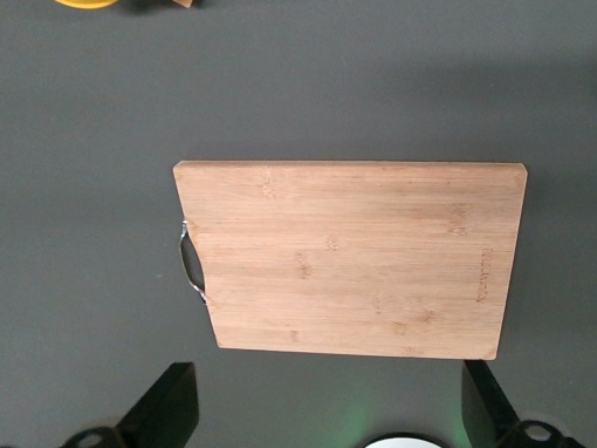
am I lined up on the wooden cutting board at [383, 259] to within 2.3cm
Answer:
no
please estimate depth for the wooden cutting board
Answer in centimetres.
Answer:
46.3cm
